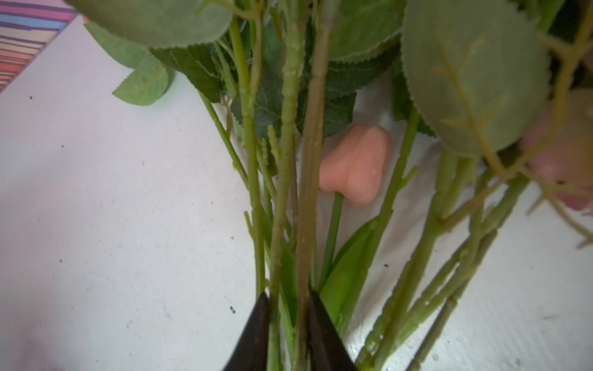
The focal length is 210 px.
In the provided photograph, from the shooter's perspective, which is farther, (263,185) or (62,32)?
(62,32)

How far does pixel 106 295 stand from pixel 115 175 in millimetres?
107

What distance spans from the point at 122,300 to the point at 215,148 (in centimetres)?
15.9

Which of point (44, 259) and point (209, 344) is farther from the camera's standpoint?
point (44, 259)

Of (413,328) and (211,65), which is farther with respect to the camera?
(211,65)

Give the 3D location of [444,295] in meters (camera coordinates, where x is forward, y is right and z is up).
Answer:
(0.111, 0.086, -0.056)

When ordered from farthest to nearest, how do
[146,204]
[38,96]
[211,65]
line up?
[38,96] → [146,204] → [211,65]

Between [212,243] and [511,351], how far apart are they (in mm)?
187

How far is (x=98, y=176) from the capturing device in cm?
20.4

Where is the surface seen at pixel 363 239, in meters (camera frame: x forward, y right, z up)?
(0.120, 0.045, -0.029)

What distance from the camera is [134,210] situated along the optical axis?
188 mm

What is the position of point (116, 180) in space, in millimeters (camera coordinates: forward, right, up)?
(196, -159, 4)

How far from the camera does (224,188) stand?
0.161 meters

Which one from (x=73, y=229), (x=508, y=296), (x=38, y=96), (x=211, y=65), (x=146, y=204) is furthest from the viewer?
(x=38, y=96)

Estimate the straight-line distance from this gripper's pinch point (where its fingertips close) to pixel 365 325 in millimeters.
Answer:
69

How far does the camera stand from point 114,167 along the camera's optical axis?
0.198m

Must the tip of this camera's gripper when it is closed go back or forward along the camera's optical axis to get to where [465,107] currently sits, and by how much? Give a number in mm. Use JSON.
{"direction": "back", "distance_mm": 30}

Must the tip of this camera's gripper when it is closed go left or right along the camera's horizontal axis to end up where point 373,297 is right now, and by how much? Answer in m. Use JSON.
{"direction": "right", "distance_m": 0.056}

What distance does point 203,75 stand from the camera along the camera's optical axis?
0.456 feet

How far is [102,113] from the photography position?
205 mm

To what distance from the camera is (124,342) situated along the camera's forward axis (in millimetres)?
188

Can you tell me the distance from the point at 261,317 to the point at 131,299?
17.8 cm

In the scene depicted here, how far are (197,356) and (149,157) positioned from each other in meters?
0.160

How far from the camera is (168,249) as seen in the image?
0.176 m

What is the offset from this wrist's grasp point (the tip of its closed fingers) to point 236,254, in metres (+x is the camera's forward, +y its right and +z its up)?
(0.062, -0.035, 0.001)

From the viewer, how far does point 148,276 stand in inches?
7.14

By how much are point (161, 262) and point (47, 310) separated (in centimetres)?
17.0
